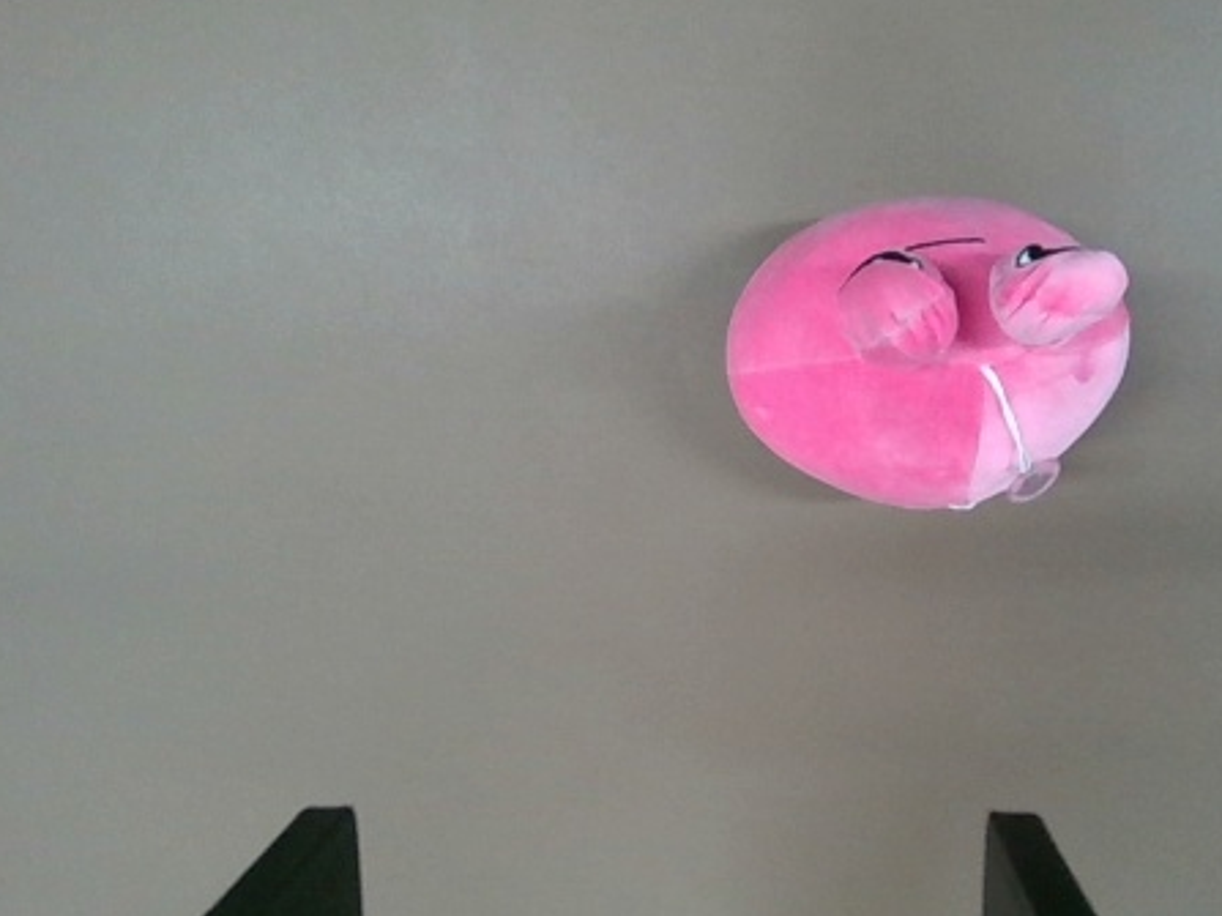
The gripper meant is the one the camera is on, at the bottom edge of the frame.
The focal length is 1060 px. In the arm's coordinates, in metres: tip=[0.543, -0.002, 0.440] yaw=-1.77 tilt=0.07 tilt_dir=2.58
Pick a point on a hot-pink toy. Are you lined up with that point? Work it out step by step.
Hot-pink toy: at (928, 345)
Going straight down, the gripper lands at: (739, 467)
Gap right in the image: about 0.076 m
Gap up in the image: about 0.073 m
Image right, in the arm's axes = (cos(yaw), sin(yaw)) = (cos(-1.77), sin(-1.77)) = (-0.198, -0.980)
Image up, in the arm's axes = (-sin(yaw), cos(yaw)) = (0.980, -0.198)
Move = gap right * image right + gap up * image up = 0.076 * (-0.198, -0.980) + 0.073 * (0.980, -0.198) = (0.056, -0.089) m
Goal = tip + move = (0.543, -0.002) + (0.056, -0.089) = (0.599, -0.091) m
Distance to move = sqrt(0.056^2 + (-0.089)^2) = 0.105 m
Lined up (within 0.02 m)? 0.105 >= 0.02, so no
